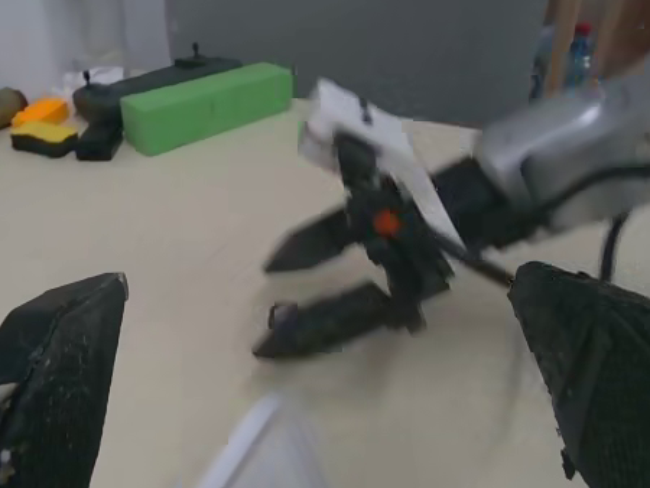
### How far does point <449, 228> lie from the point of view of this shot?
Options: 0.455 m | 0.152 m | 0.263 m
0.263 m

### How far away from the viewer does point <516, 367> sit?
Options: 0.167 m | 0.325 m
0.325 m

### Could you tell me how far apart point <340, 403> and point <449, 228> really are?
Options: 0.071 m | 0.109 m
0.109 m

